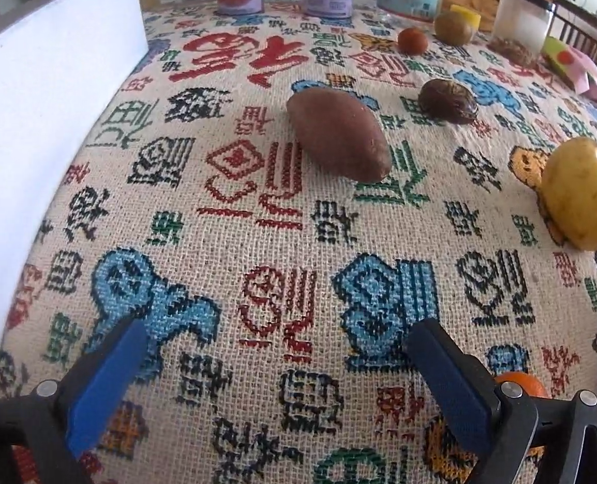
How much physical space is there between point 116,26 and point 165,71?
62mm

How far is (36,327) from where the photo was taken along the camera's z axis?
10.2cm

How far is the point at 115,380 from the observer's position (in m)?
0.078

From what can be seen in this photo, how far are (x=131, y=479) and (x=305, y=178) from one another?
15.3 cm

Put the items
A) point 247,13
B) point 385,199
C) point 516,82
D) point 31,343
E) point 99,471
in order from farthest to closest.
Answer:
point 247,13 > point 516,82 > point 385,199 > point 31,343 > point 99,471

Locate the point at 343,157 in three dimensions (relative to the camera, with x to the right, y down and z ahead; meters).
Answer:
(0.020, -0.037, 0.137)

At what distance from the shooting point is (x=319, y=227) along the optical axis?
0.141 metres

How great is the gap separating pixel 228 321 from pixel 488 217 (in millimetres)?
139

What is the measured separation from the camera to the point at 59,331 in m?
0.103

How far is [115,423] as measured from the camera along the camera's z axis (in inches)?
3.42

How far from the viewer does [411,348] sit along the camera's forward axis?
0.108 meters

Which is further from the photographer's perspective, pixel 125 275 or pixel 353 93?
pixel 353 93

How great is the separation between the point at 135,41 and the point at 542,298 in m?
0.361

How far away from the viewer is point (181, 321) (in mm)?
113

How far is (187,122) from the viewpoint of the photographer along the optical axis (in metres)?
0.182

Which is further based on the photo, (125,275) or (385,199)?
(385,199)

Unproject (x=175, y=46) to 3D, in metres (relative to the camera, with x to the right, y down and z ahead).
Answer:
(-0.121, -0.196, 0.260)

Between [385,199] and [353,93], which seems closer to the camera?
[385,199]

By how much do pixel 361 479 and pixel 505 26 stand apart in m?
0.524

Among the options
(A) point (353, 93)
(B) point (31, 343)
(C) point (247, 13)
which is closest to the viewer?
(B) point (31, 343)

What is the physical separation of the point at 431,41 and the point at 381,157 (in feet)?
0.979

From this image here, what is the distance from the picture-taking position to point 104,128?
0.181 m

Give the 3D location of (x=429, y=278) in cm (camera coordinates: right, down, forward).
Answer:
(5.6, 1.6, 12.9)
